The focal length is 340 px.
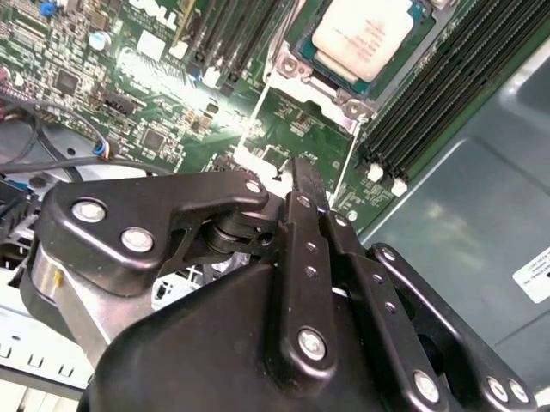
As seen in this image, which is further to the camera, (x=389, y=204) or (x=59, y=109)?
(x=389, y=204)

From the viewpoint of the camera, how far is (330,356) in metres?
0.062

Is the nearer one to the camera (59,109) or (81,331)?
(81,331)

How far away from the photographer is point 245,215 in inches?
4.42

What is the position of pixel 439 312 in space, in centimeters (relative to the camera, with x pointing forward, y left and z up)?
(10.2, -5.0, -3.3)

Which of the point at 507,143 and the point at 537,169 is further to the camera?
the point at 507,143

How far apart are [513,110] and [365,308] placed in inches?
6.76

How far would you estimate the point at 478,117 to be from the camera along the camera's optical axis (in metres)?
0.208

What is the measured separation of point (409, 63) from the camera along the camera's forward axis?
19.3cm

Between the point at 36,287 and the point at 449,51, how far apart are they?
0.215 m

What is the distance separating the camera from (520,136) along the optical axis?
0.176m

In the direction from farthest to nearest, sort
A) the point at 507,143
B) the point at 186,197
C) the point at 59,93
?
the point at 59,93
the point at 507,143
the point at 186,197

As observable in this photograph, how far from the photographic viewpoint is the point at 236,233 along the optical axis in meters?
0.111

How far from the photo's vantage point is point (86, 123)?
0.199 metres

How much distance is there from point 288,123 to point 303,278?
0.500ft

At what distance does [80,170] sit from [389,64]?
0.221 meters

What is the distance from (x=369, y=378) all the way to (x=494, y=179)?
0.152 m

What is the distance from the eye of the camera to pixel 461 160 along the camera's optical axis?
0.205 m

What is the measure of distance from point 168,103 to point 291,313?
0.178 m

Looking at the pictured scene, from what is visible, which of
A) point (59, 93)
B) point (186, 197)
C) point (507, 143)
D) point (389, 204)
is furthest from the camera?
point (389, 204)

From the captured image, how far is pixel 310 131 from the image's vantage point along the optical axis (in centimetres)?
21.8

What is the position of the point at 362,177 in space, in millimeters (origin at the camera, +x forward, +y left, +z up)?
(235, -61, 19)

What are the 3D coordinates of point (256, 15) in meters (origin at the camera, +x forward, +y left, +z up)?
(0.180, 0.009, 0.100)
